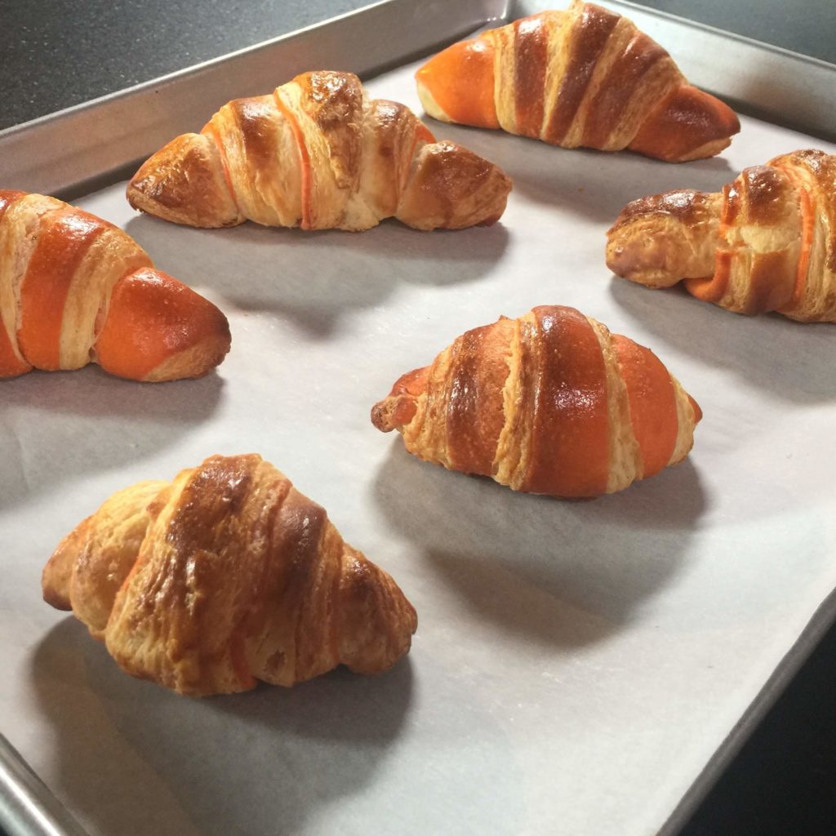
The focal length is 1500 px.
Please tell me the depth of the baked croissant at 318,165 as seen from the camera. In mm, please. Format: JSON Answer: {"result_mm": 585}
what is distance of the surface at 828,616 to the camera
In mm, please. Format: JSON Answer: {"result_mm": 459}
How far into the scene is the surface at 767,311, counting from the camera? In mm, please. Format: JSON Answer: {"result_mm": 578}
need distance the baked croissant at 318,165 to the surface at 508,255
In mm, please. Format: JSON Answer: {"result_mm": 85}
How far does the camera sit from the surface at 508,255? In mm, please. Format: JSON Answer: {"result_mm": 607}
